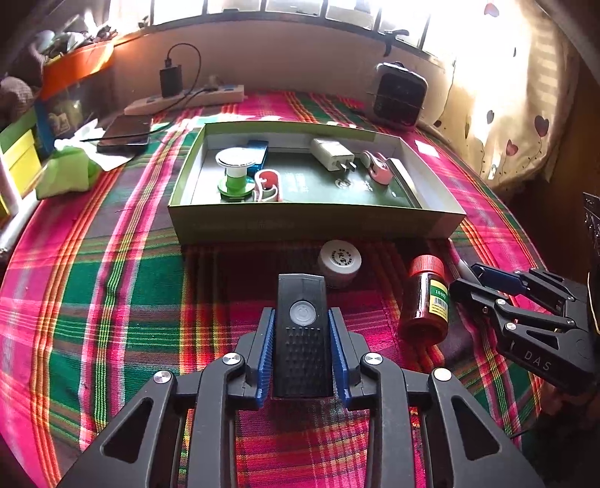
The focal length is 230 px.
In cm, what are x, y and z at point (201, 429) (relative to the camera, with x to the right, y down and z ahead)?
(-2.6, 4.7, 4.5)

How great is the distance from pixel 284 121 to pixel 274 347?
226mm

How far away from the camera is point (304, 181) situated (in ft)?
0.697

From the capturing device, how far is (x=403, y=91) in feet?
1.062

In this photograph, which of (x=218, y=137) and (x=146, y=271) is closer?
(x=146, y=271)

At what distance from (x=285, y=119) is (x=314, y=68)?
0.875 ft

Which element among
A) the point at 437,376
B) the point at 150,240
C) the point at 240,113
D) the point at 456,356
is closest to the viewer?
the point at 437,376

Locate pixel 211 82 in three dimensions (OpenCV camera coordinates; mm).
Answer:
(-180, -354, 351)

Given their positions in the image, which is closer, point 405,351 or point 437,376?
point 437,376

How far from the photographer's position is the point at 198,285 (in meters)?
0.135

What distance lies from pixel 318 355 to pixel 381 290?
7.4 centimetres

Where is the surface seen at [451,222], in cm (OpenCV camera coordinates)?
(13.9, -3.0, 17.7)

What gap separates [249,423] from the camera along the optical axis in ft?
0.300

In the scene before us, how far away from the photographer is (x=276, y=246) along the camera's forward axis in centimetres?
16.1

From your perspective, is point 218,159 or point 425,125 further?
point 425,125

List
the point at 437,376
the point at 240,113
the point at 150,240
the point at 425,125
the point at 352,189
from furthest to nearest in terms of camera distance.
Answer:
the point at 425,125
the point at 240,113
the point at 352,189
the point at 150,240
the point at 437,376

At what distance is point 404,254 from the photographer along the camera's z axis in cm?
17.6

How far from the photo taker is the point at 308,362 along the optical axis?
0.320 feet

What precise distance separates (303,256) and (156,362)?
117 millimetres

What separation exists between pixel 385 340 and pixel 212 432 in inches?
4.49

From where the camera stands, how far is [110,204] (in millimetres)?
167

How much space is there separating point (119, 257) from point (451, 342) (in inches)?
9.90

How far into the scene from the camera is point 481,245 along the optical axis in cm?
20.6
